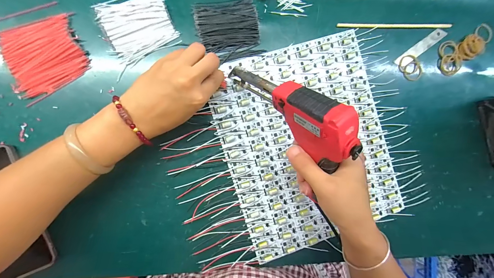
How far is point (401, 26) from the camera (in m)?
0.339
